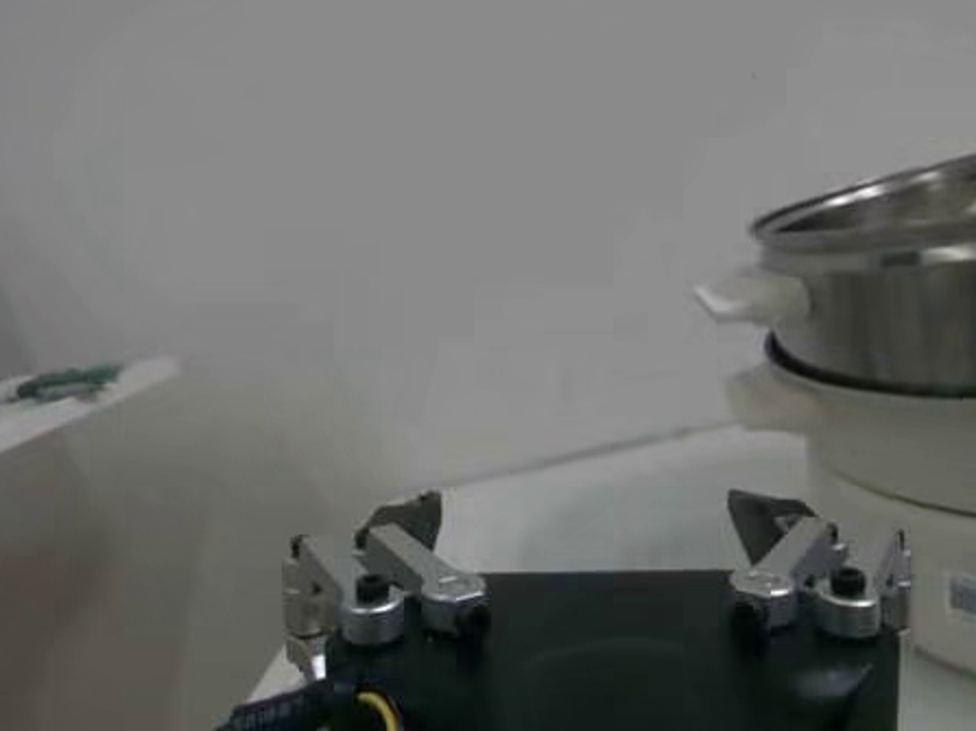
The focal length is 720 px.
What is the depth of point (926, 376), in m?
0.296
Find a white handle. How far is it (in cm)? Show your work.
Pixel: (758, 297)
Edge pixels: (697, 295), (808, 295)
Size in the image = 808 - 697 = 111 px
Physical size ≈ 5.8 cm
Depth = focal length · physical size / size in the image = 720 · 5.8 / 111 = 37.6 cm
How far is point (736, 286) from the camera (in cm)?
36.8
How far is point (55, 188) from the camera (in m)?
0.730
